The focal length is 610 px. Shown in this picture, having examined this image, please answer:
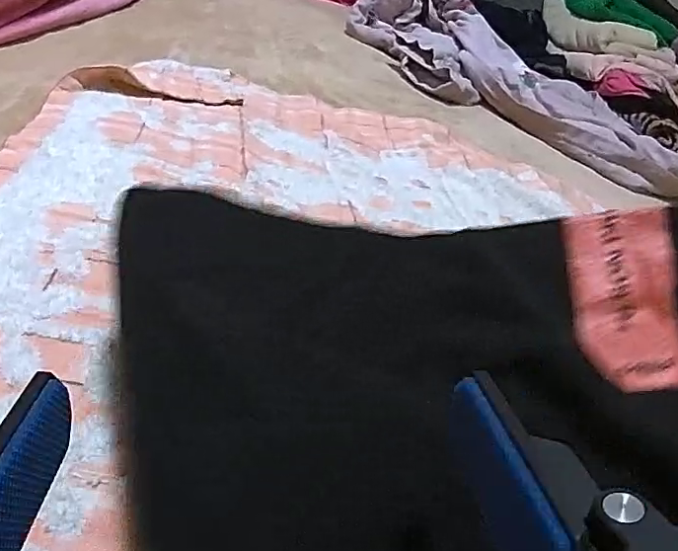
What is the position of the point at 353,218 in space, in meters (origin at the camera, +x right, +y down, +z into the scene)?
(0.010, -0.038, 0.408)

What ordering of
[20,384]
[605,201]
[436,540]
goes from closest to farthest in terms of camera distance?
1. [436,540]
2. [20,384]
3. [605,201]

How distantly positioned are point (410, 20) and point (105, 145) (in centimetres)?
86.9

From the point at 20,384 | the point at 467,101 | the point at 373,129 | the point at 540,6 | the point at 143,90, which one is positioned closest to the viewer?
the point at 20,384

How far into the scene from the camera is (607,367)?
18.2cm

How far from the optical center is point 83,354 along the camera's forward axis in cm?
21.9

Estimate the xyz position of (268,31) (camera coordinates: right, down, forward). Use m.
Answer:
(-0.104, -0.383, 0.898)

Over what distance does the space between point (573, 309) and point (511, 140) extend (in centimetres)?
65.5

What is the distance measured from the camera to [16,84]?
1.420 feet

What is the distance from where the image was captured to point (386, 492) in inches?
6.26

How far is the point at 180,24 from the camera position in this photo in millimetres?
765

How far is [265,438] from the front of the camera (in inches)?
6.65

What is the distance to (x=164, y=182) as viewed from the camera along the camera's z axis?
1.167 feet

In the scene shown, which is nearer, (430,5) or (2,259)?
(2,259)

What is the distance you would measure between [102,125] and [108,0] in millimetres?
421

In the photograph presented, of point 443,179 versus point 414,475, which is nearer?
point 414,475

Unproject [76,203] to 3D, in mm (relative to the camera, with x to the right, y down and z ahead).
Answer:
(-139, -37, 301)

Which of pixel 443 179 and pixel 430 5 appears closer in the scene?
pixel 443 179

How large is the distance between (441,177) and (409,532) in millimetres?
424

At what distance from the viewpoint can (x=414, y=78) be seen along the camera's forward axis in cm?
89.3

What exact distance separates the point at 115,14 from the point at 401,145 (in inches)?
17.61

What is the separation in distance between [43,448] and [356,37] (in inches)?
42.96

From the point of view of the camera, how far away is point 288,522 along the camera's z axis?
14.9 cm
